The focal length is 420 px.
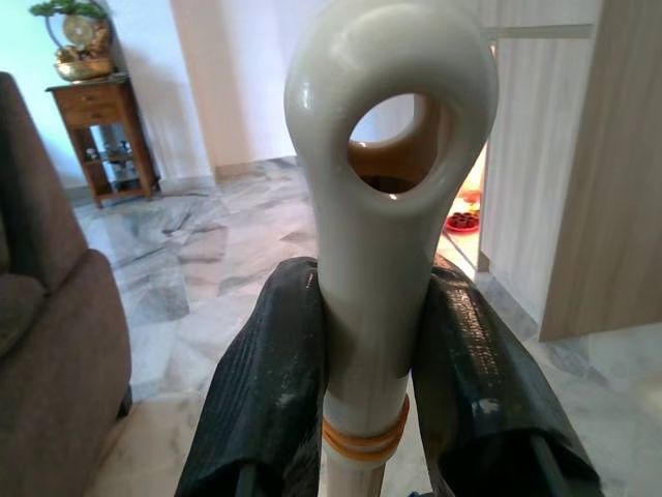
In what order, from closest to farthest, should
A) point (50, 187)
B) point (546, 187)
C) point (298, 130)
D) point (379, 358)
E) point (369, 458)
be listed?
point (298, 130) → point (379, 358) → point (369, 458) → point (50, 187) → point (546, 187)

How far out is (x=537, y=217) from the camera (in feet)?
3.640

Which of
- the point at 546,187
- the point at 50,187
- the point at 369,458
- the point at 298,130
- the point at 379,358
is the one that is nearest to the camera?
the point at 298,130

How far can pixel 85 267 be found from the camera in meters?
0.883

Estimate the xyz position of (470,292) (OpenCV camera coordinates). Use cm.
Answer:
(2.4, 0.8, 7.6)

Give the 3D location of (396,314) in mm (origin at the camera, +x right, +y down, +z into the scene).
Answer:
(11, 12, 75)

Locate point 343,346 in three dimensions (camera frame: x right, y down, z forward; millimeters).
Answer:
(1, 19, 81)

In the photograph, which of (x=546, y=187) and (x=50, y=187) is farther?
(x=546, y=187)

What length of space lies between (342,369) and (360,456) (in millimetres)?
34

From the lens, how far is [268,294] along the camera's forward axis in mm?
83

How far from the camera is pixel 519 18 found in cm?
105.5

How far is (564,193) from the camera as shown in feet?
3.190

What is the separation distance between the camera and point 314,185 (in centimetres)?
6.4

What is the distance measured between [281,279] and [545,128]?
109.9 centimetres

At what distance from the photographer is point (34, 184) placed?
810 mm

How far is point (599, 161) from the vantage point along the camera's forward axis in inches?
36.22

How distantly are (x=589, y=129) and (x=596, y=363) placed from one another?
60.5 cm

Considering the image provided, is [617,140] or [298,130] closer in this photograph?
[298,130]

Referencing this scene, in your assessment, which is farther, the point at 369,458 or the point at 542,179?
the point at 542,179

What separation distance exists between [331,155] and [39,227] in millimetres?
946

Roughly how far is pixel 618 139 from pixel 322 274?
1047 millimetres

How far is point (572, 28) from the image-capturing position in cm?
87.7
